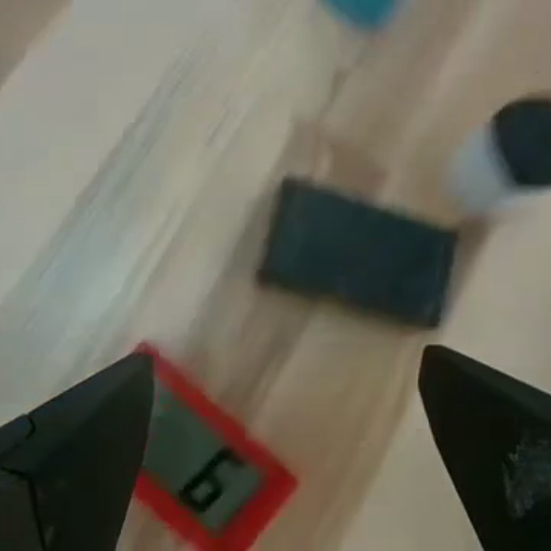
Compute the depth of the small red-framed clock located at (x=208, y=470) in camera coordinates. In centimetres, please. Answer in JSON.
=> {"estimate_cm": 15.5}
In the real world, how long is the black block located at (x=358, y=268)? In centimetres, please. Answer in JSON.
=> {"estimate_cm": 6.1}
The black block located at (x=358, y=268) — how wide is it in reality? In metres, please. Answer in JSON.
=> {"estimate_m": 0.035}
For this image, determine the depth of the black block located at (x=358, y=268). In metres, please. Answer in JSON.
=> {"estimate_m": 0.158}
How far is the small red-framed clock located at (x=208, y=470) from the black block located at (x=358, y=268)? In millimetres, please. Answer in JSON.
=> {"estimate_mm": 79}
